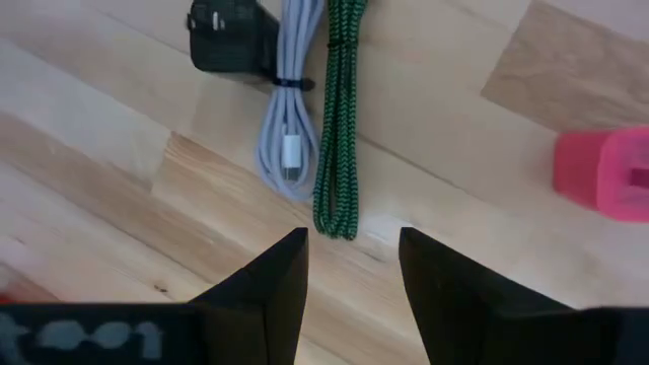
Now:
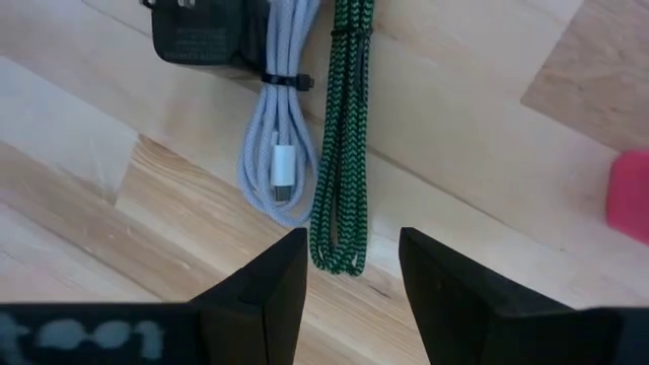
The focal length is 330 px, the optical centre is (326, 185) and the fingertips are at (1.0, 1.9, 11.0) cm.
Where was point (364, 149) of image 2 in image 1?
[354, 135]
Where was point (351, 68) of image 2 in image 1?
[342, 72]
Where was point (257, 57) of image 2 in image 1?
[269, 65]
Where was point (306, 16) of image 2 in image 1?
[307, 33]
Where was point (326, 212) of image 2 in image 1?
[325, 188]
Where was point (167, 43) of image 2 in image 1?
[202, 56]
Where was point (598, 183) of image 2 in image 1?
[545, 159]
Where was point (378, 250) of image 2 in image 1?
[367, 215]
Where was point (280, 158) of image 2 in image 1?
[288, 145]
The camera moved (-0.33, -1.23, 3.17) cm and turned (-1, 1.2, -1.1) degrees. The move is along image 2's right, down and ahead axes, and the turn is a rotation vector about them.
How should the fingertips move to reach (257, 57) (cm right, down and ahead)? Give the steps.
In image 1: (269, 65)
Lens distortion: small
With the camera's turn undone = (269, 65) rotated by (1, -1.2, 1.1) degrees = (264, 57)
Disparity in x = 264 - 257 = 7 px, too small to triangulate
Estimated depth: about 12.1 cm
Right of the camera = (x - centre x) * depth / focal length = (257 - 326) * 12.1 / 330 = -2.5 cm
Down from the camera = (y - centre y) * depth / focal length = (57 - 185) * 12.1 / 330 = -4.7 cm
From the fingertips = (right, down, depth) - fingertips = (-2.5, -4.7, 12.1) - (1.0, 1.9, 11.0) = (-3.5, -6.6, 1.1) cm
If I closed now, would that point be between the fingertips? no
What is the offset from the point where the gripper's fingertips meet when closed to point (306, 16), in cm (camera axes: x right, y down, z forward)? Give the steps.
In image 1: (307, 33)
Lens distortion: small
With the camera's turn undone = (307, 33) rotated by (1, -1.2, 1.1) degrees = (303, 25)
Disparity in y = 25 - 16 = 9 px, too small to triangulate
Estimated depth: about 12.1 cm
Right of the camera = (x - centre x) * depth / focal length = (306 - 326) * 12.1 / 330 = -0.7 cm
Down from the camera = (y - centre y) * depth / focal length = (16 - 185) * 12.1 / 330 = -6.2 cm
From the fingertips = (right, down, depth) - fingertips = (-0.7, -6.2, 12.1) - (1.0, 1.9, 11.0) = (-1.7, -8.1, 1.1) cm
If I closed now, would that point be between the fingertips? no
